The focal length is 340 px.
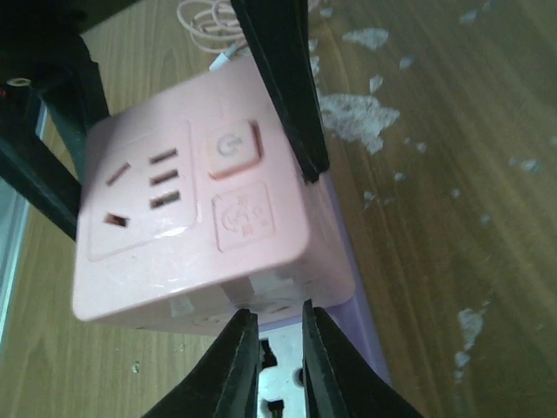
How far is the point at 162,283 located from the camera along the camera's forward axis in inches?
2.84

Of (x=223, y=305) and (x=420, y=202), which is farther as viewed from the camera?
(x=420, y=202)

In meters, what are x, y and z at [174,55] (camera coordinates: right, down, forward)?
(-0.083, -0.121, 0.265)

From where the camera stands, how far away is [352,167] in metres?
0.168

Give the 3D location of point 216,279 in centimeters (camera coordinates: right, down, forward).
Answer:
(-1.3, 1.4, 6.8)

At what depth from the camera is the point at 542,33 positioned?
0.157m

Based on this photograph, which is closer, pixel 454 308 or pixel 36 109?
pixel 454 308

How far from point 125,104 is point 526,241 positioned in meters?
0.270

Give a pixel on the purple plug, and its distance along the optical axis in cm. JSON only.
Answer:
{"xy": [358, 324], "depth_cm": 13.0}

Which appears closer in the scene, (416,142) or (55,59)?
(55,59)

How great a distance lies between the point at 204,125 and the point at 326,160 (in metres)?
0.032

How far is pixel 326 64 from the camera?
7.91 inches

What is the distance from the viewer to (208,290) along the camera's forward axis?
0.235 ft

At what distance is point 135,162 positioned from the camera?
0.089 meters

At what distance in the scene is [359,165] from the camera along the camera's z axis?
167mm

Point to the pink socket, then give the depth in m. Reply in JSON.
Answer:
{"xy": [191, 218], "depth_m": 0.076}

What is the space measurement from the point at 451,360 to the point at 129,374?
149 mm

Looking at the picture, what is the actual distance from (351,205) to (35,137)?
0.401 ft

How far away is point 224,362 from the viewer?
64mm
